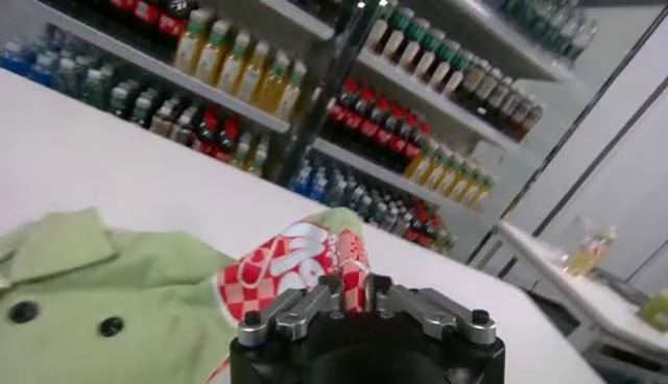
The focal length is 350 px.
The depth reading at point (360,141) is 1373 millimeters.
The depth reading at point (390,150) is 1407 millimeters.
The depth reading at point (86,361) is 225 millimeters.
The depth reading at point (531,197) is 2416 millimeters.
